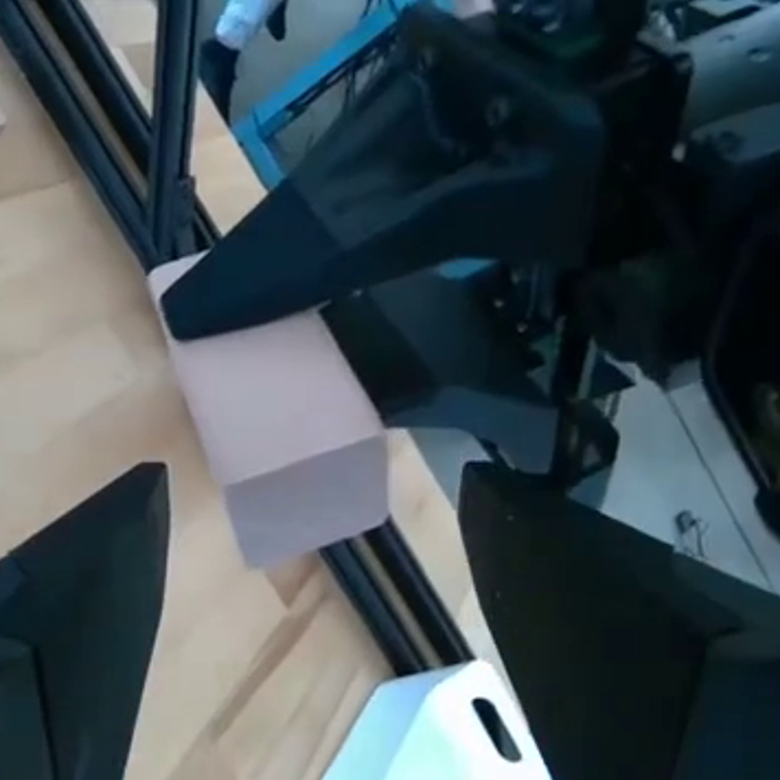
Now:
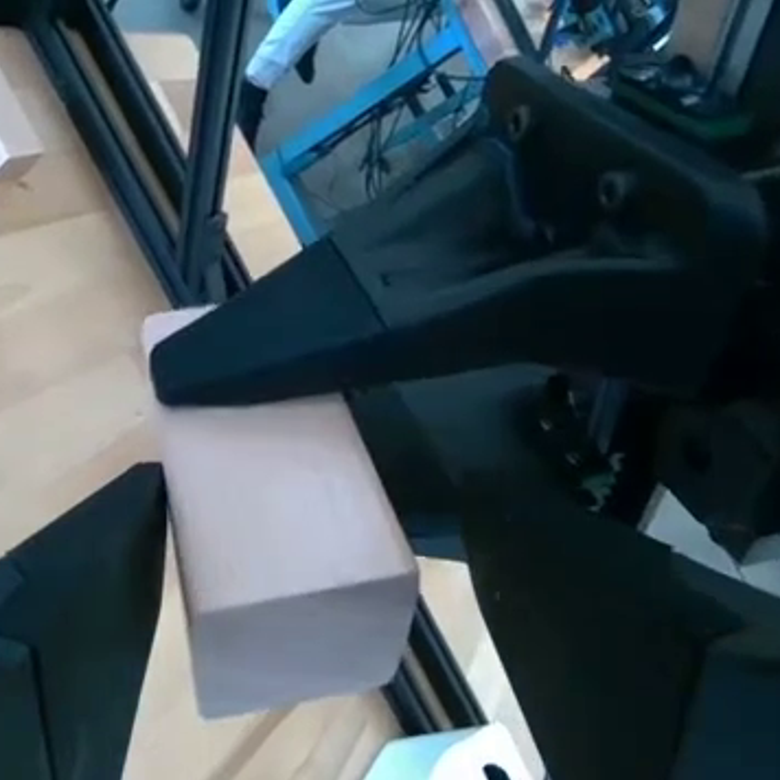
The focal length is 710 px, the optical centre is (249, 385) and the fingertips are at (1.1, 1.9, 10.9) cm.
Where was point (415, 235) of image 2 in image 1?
[358, 165]
